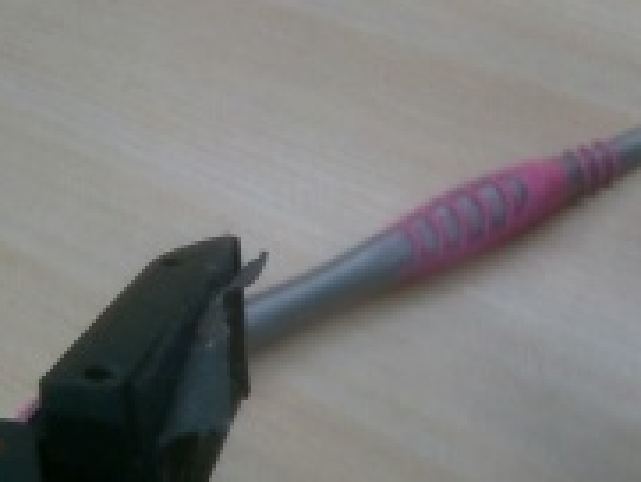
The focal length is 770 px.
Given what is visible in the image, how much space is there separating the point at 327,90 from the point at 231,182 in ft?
0.101

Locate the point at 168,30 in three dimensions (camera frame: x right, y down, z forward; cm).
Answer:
(-3.8, -5.3, 19.9)

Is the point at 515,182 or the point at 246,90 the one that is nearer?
the point at 515,182

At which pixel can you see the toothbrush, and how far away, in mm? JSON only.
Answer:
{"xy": [497, 207], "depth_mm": 150}

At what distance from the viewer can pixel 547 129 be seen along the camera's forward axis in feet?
0.533

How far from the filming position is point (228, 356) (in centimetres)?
9.3

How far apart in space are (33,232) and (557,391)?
12.1 cm

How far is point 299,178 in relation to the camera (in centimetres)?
17.2

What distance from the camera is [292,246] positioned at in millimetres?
166

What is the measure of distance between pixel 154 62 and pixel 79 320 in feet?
0.219

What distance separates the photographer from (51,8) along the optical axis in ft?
0.691

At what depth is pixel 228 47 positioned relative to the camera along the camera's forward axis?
0.192 m

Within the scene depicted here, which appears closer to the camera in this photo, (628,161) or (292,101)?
(628,161)

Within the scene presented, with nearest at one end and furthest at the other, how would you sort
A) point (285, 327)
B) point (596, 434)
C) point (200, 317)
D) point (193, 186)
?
point (200, 317) < point (596, 434) < point (285, 327) < point (193, 186)

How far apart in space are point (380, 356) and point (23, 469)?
0.306 ft

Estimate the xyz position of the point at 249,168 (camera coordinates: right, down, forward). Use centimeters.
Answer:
(-1.5, -1.6, 17.6)

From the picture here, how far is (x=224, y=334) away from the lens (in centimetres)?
9.2

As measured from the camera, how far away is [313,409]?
150 millimetres
